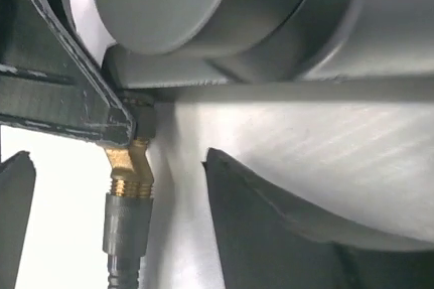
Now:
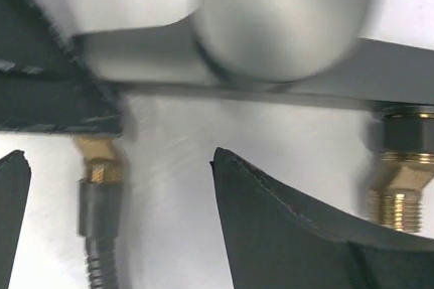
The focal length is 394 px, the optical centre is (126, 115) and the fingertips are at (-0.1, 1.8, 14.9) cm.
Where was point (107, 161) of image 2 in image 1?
[126, 172]
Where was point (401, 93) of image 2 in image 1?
out of view
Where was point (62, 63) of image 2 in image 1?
[73, 69]
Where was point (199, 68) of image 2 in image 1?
[203, 65]
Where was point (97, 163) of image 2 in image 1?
[117, 174]
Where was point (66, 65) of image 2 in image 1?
[76, 71]
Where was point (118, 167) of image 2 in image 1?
[141, 180]
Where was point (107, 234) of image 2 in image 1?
[131, 251]
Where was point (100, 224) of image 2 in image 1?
[123, 240]
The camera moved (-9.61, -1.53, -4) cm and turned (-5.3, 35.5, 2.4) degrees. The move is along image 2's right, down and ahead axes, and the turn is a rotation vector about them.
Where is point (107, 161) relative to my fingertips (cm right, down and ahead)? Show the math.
In image 1: (126, 172)
Lens distortion: small
Without the rotation = (126, 172) rotated by (5.3, -35.5, -2.4) degrees = (-151, 148)
Disparity in x = -151 - 107 = -258 px
Pixels from centre = -151 - 126 = -277 px
Depth = (focal length * move right - pixels from centre * move ahead) / disparity = (394 * (-9.61) - (-277) * (-4)) / (-258) = (-3786.34 - 1108) / (-258) = -4894.34 / (-258) = 19.0 cm
Right of the camera = (x - centre x) * depth / focal length = (107 - 126) * 19.0 / 394 = -0.9 cm
Down from the camera = (y - centre y) * depth / focal length = (161 - 115) * 19.0 / 394 = 2.2 cm
From the fingertips = (right, down, depth) - fingertips = (-0.9, 2.2, 19.0) - (-0.1, 1.8, 14.9) = (-0.8, 0.4, 4.1) cm
Between the fingers? no
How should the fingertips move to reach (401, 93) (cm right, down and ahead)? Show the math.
In image 1: out of view, so can't triangulate
Estimated depth ~ 16.9 cm
Right of the camera = (x - centre x) * depth / focal length = (401 - 126) * 16.9 / 394 = 11.8 cm
Down from the camera = (y - centre y) * depth / focal length = (93 - 115) * 16.9 / 394 = -0.9 cm
From the fingertips = (right, down, depth) - fingertips = (11.8, -0.9, 16.9) - (-0.1, 1.8, 14.9) = (11.9, -2.7, 2.0) cm
Between the fingers? no
